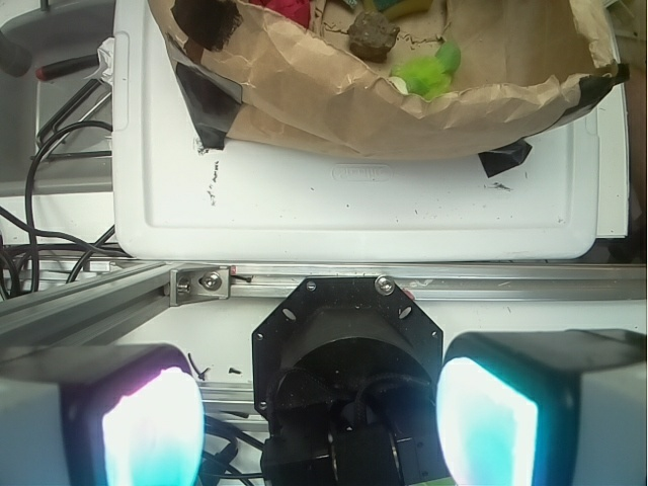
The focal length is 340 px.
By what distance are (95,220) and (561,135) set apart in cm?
40.6

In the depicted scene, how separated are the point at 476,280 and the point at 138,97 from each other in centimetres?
32.0

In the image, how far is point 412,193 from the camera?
0.269 m

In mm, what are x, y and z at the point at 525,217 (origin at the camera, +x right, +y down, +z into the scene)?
(176, -24, 262)

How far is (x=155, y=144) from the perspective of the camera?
11.17 inches

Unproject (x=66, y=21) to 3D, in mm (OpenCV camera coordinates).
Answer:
(-237, -221, 294)

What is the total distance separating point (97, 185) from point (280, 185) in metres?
0.166

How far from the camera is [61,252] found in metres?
0.288

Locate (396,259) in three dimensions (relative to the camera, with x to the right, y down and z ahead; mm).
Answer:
(71, 10, 269)

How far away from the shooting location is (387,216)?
0.270 metres

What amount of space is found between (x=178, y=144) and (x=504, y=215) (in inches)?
10.90

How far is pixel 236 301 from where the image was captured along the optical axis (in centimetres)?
27.7

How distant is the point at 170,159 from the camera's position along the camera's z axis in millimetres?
283

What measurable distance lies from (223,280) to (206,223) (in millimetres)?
52

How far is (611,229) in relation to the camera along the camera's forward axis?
0.849 feet

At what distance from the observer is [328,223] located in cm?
27.4

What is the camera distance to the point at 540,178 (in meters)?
0.262

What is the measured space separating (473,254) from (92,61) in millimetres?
379
